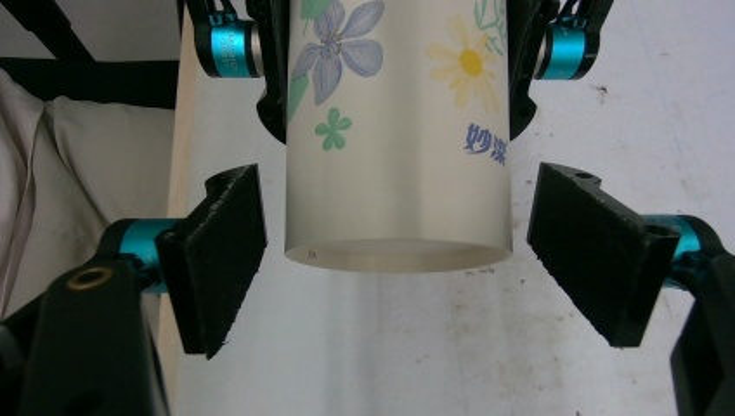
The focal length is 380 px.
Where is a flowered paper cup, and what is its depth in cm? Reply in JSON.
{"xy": [399, 177], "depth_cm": 7.7}
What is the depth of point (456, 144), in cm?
8.0
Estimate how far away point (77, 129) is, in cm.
34.5
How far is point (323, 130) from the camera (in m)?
0.083
